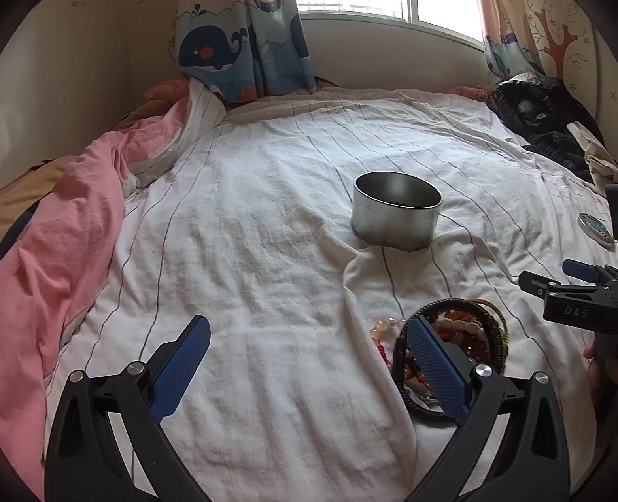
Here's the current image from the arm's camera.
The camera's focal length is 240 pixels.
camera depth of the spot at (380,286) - 193 millimeters
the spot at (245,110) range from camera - 708 millimeters
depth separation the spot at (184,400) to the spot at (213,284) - 83 millimeters
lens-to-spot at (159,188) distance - 384 millimeters
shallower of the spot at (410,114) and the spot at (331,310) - the spot at (331,310)
